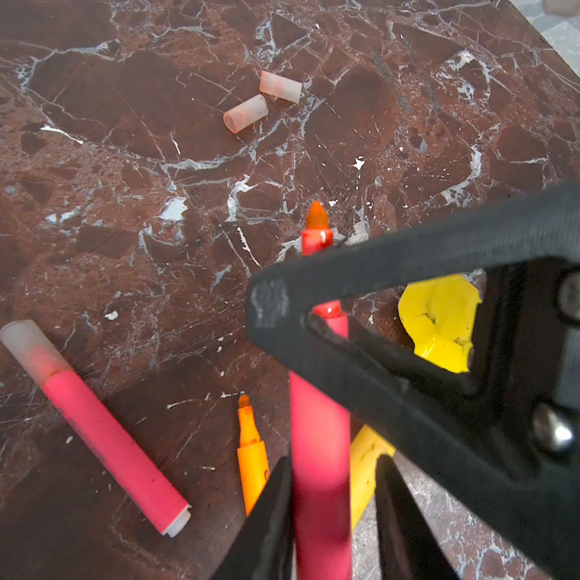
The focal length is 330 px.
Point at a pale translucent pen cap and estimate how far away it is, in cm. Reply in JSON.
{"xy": [23, 337], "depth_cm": 17.1}
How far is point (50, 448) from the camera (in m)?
0.168
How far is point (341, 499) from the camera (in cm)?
8.1
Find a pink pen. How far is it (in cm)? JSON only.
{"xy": [165, 508], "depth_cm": 16.3}
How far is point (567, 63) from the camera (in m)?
0.485
